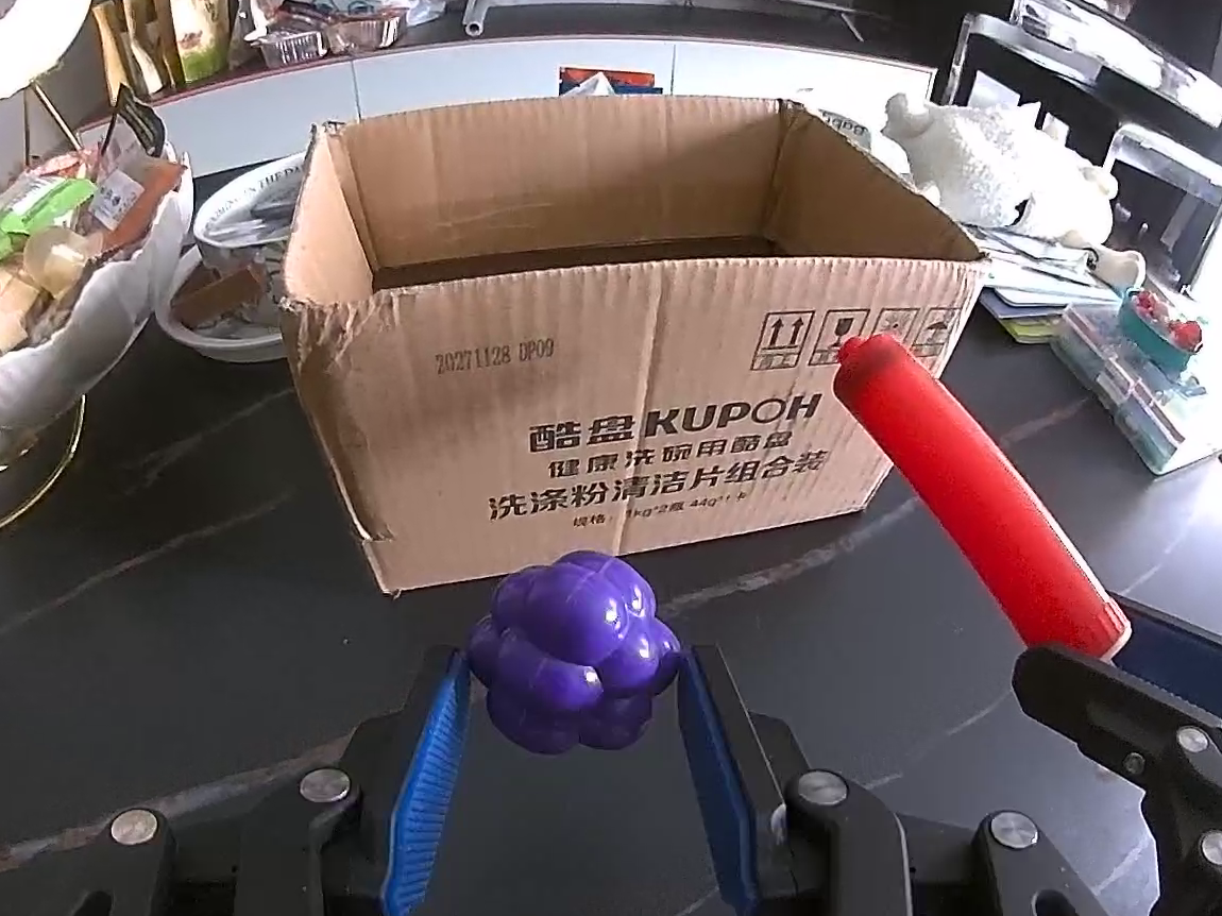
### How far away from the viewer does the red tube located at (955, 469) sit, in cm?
~13.3 centimeters

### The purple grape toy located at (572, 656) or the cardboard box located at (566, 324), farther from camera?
the cardboard box

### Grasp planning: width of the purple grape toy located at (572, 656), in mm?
~32 millimeters

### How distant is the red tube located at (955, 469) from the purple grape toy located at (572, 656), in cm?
~9.9 centimeters

